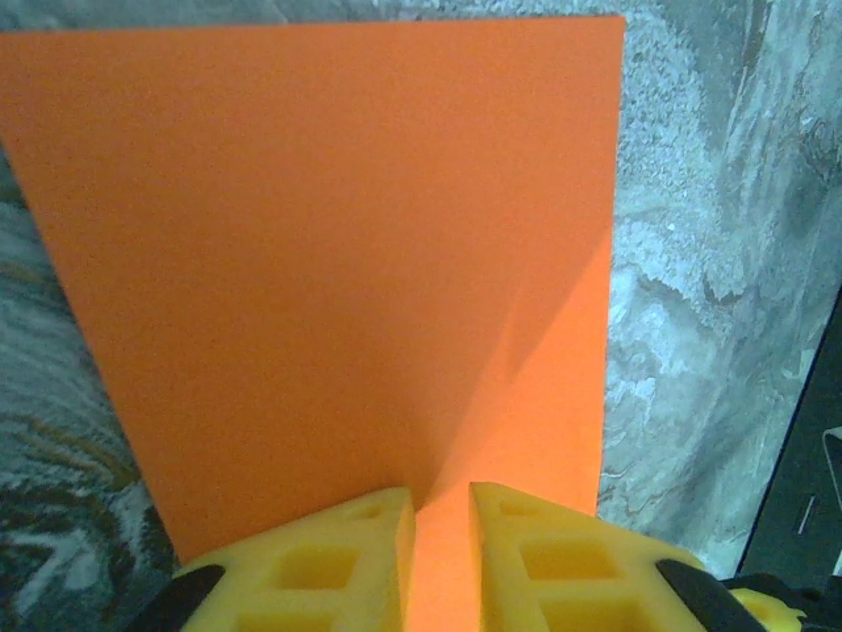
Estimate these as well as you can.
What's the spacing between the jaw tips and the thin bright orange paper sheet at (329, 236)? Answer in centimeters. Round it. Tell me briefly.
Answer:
Something like 5 centimetres.
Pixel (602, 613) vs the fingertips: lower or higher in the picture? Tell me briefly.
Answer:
Pixel (602, 613) is lower in the picture.
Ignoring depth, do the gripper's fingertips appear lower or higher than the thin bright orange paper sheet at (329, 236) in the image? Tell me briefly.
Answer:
In the image, the gripper's fingertips appear lower than the thin bright orange paper sheet at (329, 236).
